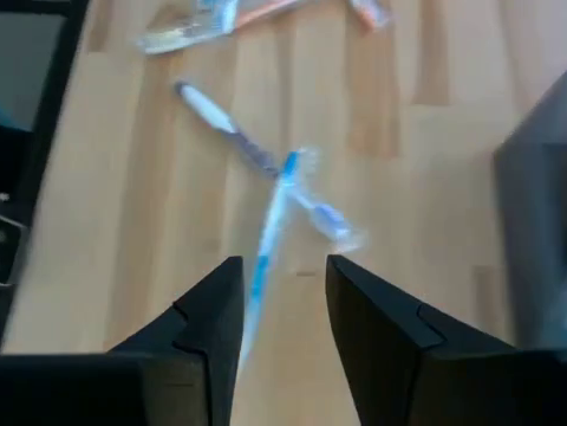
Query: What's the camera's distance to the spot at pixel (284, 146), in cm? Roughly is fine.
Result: Roughly 30 cm from the viewpoint.
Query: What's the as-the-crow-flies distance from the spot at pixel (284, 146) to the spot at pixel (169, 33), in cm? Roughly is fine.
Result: It comes to 14 cm.
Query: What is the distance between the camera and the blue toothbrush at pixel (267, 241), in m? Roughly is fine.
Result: About 0.27 m.
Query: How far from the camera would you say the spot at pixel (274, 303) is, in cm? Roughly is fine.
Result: The depth is 26 cm.
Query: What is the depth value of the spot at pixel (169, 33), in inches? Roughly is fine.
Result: Close to 13 in.
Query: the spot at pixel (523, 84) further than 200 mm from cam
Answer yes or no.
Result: yes
